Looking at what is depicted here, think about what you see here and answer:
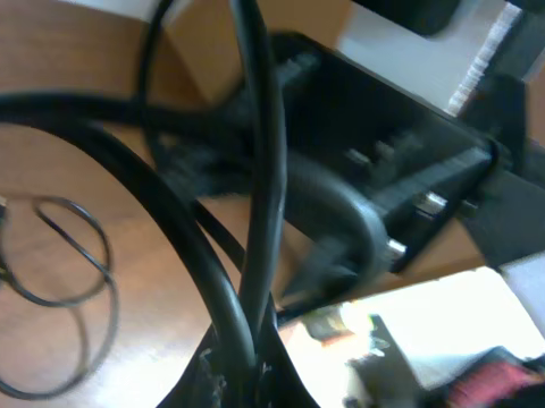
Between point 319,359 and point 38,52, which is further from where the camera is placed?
point 319,359

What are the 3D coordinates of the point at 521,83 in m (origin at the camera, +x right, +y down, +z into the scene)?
(0.124, -0.060, 0.190)

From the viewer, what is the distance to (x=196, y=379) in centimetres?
6.2

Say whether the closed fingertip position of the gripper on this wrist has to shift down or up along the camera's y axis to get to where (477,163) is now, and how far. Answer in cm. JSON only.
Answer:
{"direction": "up", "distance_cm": 4.6}

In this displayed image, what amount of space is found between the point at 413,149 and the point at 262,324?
70 mm

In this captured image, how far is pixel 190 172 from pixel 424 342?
266.5 centimetres

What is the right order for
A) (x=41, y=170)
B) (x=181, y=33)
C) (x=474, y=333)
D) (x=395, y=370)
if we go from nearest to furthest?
(x=41, y=170)
(x=181, y=33)
(x=474, y=333)
(x=395, y=370)

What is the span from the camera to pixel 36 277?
40.5cm

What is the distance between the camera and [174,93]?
0.822m

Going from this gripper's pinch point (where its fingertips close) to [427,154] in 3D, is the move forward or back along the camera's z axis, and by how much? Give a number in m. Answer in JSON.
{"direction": "forward", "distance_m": 0.018}

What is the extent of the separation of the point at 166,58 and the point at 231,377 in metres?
0.916

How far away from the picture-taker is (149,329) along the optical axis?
50.0cm

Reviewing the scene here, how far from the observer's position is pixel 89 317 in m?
0.436

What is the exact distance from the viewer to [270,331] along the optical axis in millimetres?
81

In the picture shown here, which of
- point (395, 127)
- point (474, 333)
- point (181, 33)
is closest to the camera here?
point (395, 127)

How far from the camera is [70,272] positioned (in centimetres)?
44.2

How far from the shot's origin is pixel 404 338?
2.461 m

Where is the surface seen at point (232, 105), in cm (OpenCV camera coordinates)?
(-1.2, -2.8, 10.5)

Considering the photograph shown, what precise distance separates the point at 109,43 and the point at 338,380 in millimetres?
2442

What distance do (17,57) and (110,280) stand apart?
1.171 feet

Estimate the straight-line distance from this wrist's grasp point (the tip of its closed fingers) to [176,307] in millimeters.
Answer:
500

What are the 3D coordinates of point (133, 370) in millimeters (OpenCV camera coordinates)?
(-177, 211, 455)

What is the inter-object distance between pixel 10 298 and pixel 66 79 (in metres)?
0.365

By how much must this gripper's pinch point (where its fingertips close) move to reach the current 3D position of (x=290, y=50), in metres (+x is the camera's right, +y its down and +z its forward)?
(0.013, -0.088, 0.034)

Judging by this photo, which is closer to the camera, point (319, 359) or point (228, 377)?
point (228, 377)

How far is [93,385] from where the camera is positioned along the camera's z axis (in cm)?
40.6

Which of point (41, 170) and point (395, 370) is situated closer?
point (41, 170)
